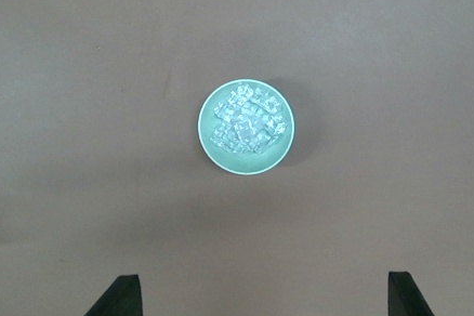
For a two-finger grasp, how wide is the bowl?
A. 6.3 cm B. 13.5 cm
B. 13.5 cm
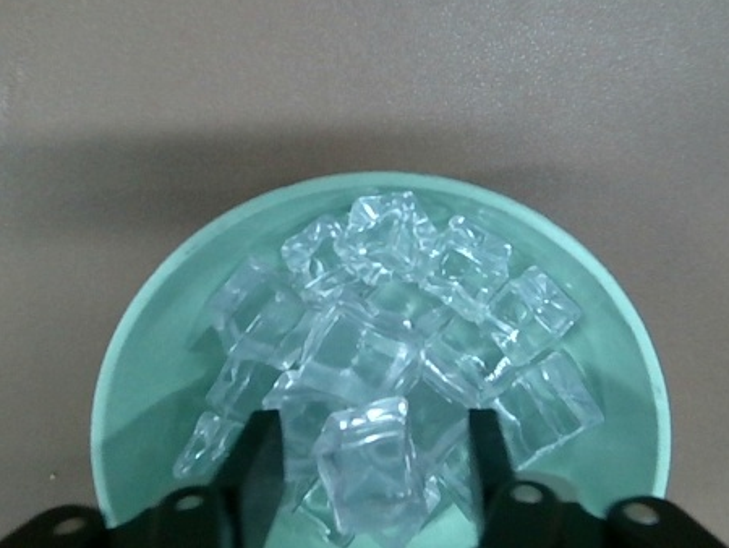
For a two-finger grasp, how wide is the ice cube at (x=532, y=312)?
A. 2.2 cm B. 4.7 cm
A. 2.2 cm
